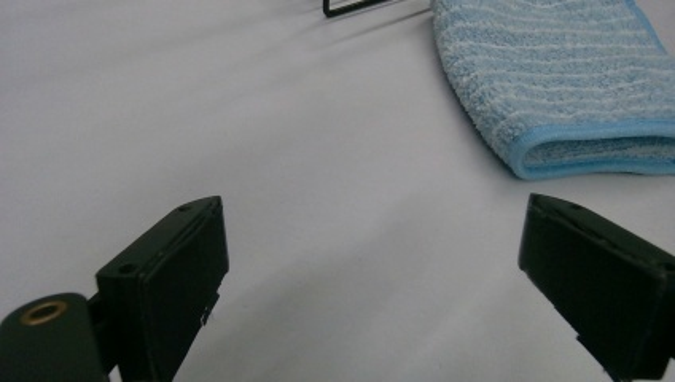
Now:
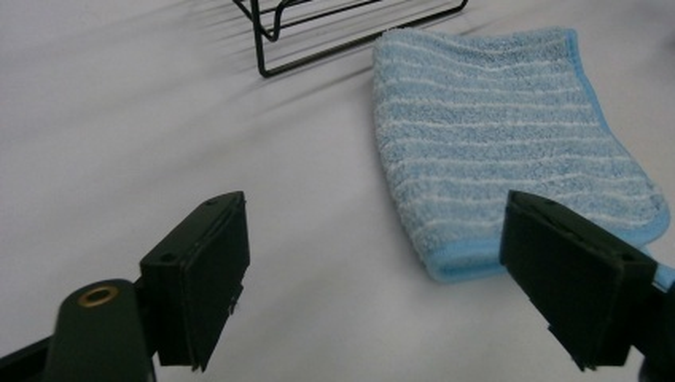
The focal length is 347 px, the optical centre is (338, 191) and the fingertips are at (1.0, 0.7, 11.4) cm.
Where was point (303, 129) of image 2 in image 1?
[371, 58]
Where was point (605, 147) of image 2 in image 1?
[667, 62]
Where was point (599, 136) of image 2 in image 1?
[658, 54]
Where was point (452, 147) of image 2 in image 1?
[518, 63]
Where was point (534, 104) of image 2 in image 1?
[590, 30]
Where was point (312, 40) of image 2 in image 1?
out of view
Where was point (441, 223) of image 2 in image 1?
[524, 113]
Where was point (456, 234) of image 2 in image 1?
[540, 121]
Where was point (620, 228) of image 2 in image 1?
out of view
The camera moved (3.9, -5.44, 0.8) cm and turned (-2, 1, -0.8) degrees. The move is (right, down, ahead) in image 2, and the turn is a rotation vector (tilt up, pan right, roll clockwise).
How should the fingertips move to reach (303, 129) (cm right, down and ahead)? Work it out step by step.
In image 1: (371, 58)
Lens distortion: small
Corrected for the turn = (371, 58) rotated by (2, -1, 0.8) degrees = (367, 45)
Shift in y = 45 - 129 = -84 px
Pixels from centre = 45 - 191 = -146 px
Depth = (focal length * move down - pixels from centre * move ahead) / shift = (347 * (-5.44) - (-146) * 0.8) / (-84) = (-1887.68 - (-116.8)) / (-84) = -1770.88 / (-84) = 21.1 cm
Right of the camera = (x - centre x) * depth / focal length = (303 - 338) * 21.1 / 347 = -2.1 cm
Down from the camera = (y - centre y) * depth / focal length = (129 - 191) * 21.1 / 347 = -3.8 cm
From the fingertips = (right, down, depth) - fingertips = (-2.1, -3.8, 21.1) - (1.0, 0.7, 11.4) = (-3.1, -4.5, 9.7) cm
Between the fingers? no
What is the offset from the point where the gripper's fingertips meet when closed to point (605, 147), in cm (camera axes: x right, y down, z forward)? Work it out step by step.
In image 1: (667, 62)
Lens distortion: small
Corrected for the turn = (667, 62) rotated by (2, -1, 0.8) degrees = (662, 55)
Shift in y = 55 - 147 = -92 px
Pixels from centre = 55 - 191 = -136 px
Depth = (focal length * move down - pixels from centre * move ahead) / shift = (347 * (-5.44) - (-136) * 0.8) / (-92) = (-1887.68 - (-108.8)) / (-92) = -1778.88 / (-92) = 19.3 cm
Right of the camera ~ 15.1 cm
Down from the camera ~ -2.5 cm
From the fingertips = (right, down, depth) - fingertips = (15.1, -2.5, 19.3) - (1.0, 0.7, 11.4) = (14.1, -3.2, 7.9) cm
Between the fingers? no
